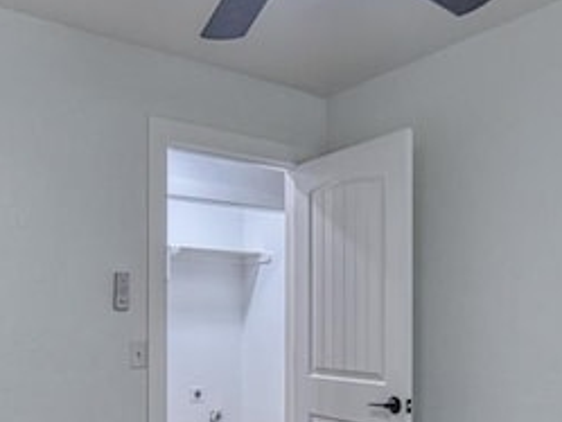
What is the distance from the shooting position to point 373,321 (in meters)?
2.79

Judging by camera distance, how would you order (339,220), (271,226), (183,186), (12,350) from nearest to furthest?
(12,350), (339,220), (183,186), (271,226)

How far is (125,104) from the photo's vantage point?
280 cm

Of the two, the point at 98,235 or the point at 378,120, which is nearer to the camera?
the point at 98,235

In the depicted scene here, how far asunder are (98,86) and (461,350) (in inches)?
72.7

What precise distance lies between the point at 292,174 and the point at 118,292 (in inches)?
44.2

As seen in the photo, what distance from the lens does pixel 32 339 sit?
2.41m

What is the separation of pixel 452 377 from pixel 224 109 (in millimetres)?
1568

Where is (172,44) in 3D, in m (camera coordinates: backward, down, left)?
(-2.86, -0.68, 0.46)

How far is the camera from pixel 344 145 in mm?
3422

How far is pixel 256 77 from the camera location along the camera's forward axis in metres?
3.23

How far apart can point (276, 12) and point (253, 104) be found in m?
0.68

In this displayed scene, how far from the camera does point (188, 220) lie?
200 inches

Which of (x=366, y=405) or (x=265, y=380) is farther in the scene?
(x=265, y=380)

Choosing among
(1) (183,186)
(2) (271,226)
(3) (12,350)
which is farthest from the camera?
(2) (271,226)

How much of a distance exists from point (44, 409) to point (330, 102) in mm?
2075

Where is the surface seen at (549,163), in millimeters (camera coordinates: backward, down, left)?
(-2547, -158, -989)

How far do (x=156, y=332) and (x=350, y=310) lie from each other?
2.84ft

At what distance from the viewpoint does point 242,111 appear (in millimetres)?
3178

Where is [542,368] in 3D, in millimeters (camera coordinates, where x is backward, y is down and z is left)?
(-2442, 598, -972)

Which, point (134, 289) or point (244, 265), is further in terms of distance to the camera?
point (244, 265)

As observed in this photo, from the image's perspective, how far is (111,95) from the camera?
109 inches

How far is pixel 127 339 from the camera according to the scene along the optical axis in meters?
2.64
